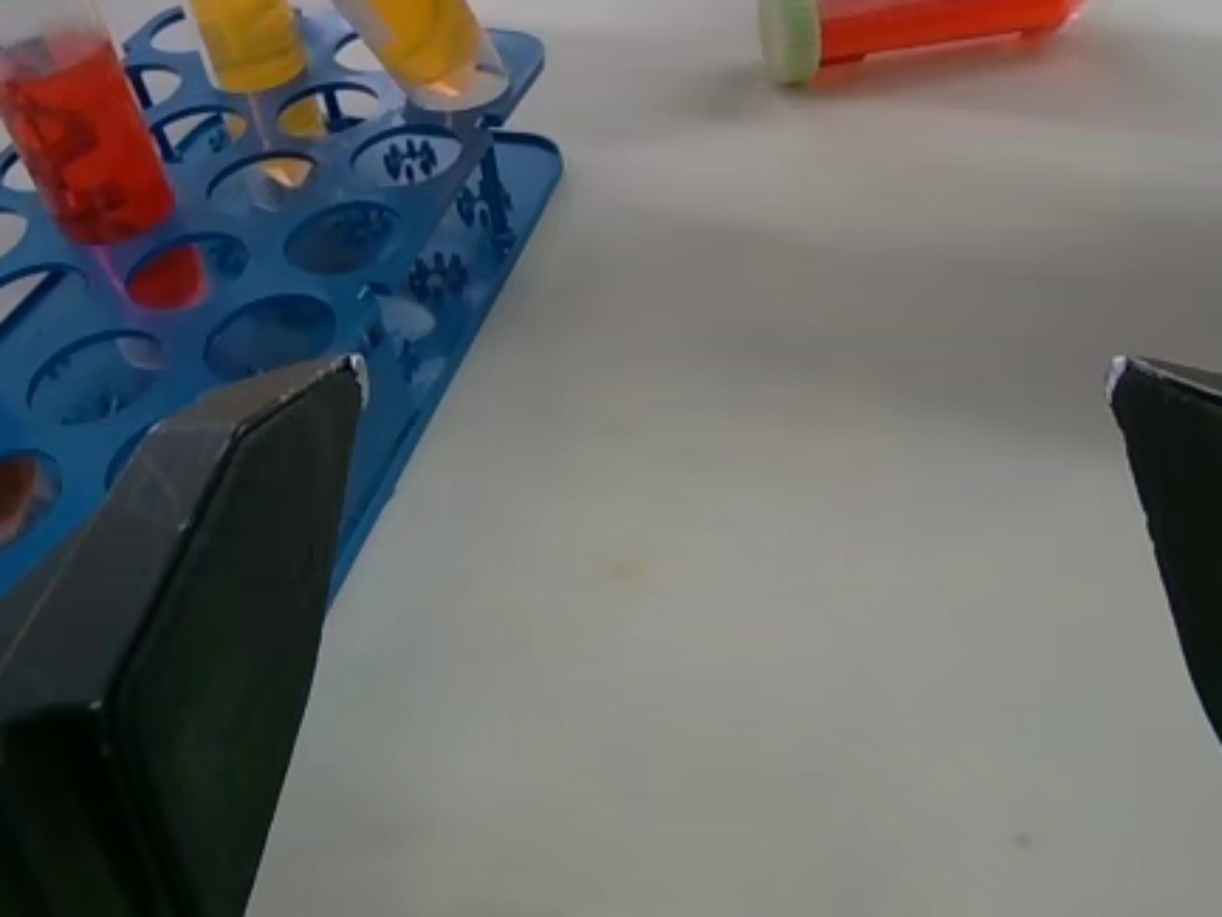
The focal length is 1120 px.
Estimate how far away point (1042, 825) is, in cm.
18.6
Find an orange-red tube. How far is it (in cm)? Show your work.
Position in the image: (932, 12)
Edges: (763, 34), (1084, 6)
Size in the image = √((1084 − 763)² + (34 − 6)²) = 322 px
Real size ≈ 10.9 cm
Depth = focal length × real size ÷ size in the image = 1120 × 10.9 ÷ 322 = 37.9 cm
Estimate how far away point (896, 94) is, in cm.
36.4
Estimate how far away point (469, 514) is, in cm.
25.3
